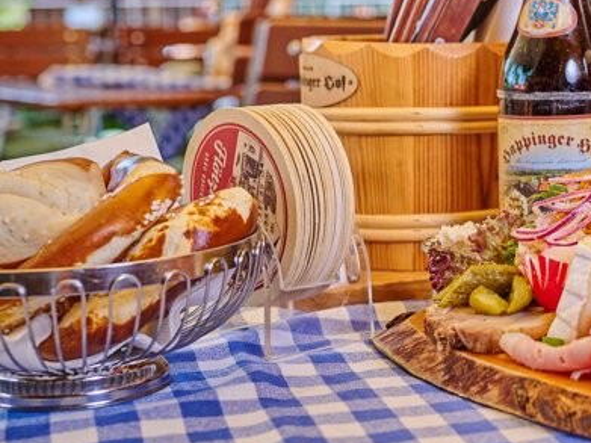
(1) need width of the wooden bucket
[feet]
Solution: 0.3 feet.
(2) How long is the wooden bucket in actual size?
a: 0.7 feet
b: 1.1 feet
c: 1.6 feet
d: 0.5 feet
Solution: d
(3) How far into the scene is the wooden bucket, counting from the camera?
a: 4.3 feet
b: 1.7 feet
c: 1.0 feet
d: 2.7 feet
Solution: a
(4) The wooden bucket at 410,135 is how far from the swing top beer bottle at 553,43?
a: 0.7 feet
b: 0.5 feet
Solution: b
